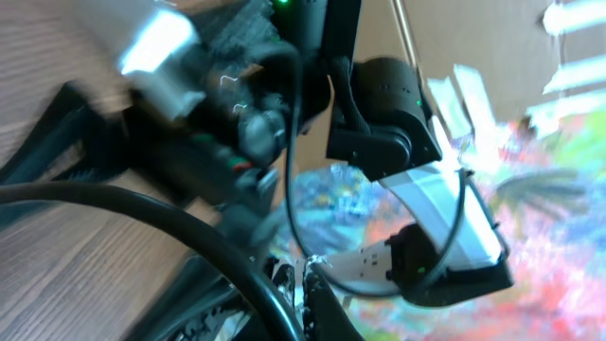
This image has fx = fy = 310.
From where the picture was taken, pixel (105, 120) is about 17.5 centimeters away.
Between pixel (347, 287) and pixel (435, 320), the one closer to the camera is pixel (347, 287).
For pixel (130, 312) versus pixel (160, 144), the deeper object is pixel (130, 312).
Pixel (349, 147) has a depth from the camera of 21.4 centimeters.
The range from the camera to pixel (434, 322) is 125.8 centimeters.
The Euclidean distance from pixel (160, 144) to pixel (434, 322) measures 140.1 centimeters.
